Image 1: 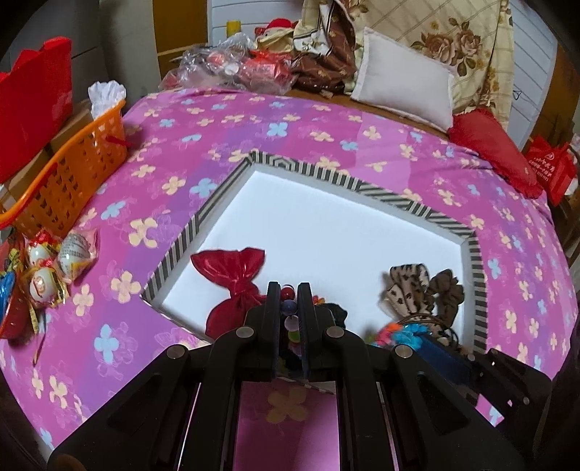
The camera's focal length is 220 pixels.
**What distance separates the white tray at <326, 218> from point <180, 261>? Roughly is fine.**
173 millimeters.

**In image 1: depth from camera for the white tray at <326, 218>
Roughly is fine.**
266 millimeters.

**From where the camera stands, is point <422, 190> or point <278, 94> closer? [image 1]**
Point <422, 190>.

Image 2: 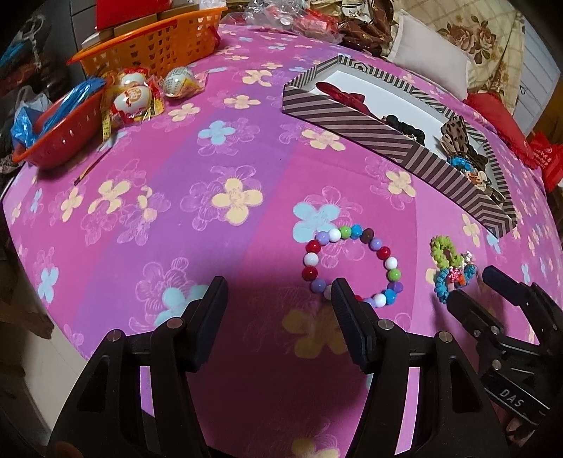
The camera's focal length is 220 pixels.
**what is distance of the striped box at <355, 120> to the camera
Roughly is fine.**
188 millimeters.

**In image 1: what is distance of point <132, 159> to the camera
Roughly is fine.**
337 millimeters.

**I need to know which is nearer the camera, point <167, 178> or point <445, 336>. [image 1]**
Point <445, 336>.

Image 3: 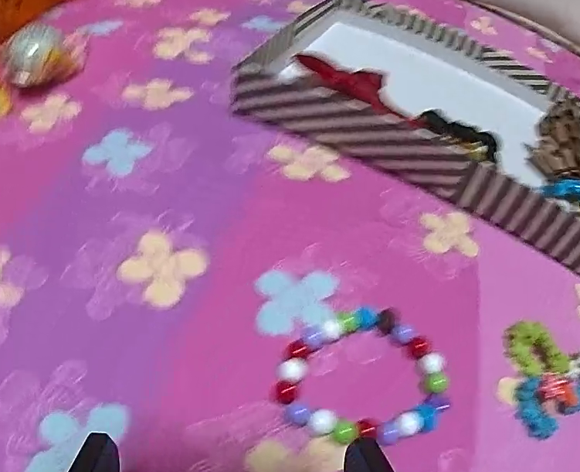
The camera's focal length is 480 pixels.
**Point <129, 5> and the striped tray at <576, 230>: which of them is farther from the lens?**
Point <129, 5>.

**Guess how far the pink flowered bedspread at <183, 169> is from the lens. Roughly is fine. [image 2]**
174 millimeters.

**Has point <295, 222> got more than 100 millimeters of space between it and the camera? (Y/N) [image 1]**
Y.

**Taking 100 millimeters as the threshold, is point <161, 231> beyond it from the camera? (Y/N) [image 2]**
Y.

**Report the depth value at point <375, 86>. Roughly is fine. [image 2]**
304 millimeters.

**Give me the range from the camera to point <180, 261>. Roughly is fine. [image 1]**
205 millimeters.

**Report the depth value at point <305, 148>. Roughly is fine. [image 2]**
198 millimeters.

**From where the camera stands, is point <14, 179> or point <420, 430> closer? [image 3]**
Point <420, 430>.

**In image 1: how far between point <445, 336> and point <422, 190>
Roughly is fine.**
251 millimeters.

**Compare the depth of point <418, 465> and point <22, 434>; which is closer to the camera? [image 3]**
Point <22, 434>.

